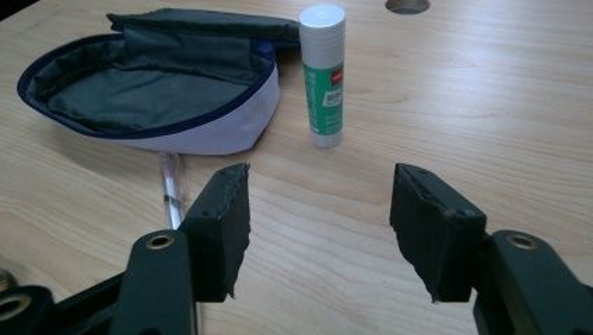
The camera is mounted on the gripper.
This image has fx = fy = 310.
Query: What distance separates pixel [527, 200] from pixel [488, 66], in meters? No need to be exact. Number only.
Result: 0.14
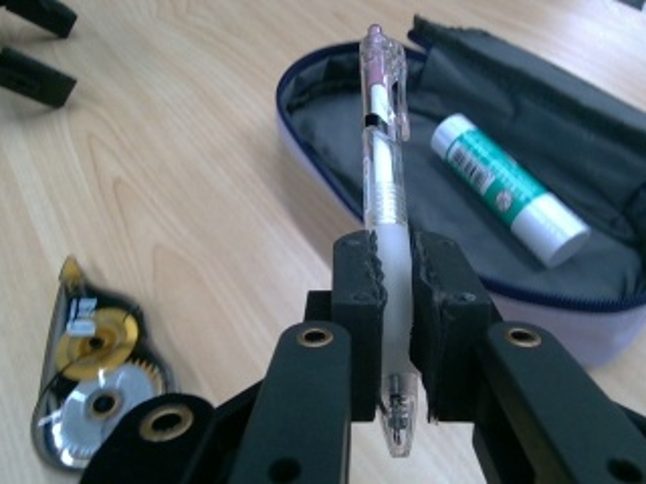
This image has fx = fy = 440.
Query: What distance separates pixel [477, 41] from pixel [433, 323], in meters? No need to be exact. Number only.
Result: 0.30
